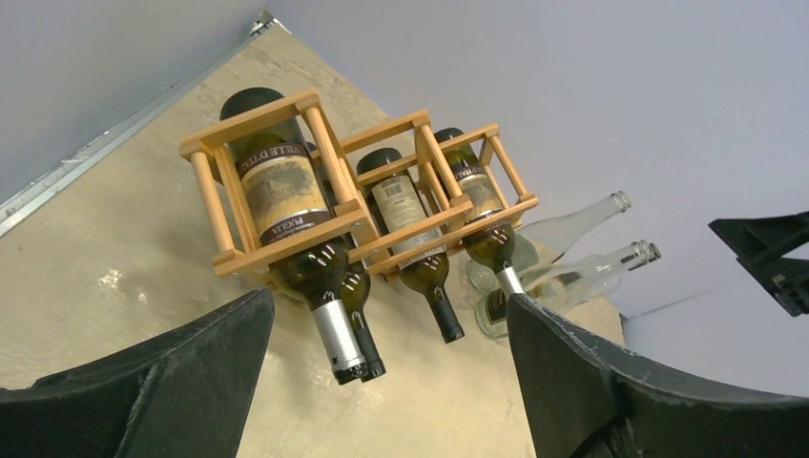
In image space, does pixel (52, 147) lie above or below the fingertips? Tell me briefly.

Pixel (52, 147) appears above the fingertips in the picture.

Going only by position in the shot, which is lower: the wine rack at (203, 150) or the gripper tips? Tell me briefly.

In the shot, the gripper tips appear lower than the wine rack at (203, 150).

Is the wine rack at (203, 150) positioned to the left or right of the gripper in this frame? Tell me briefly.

The wine rack at (203, 150)? left.

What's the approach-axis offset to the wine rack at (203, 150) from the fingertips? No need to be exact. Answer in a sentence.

It's 21 centimeters.

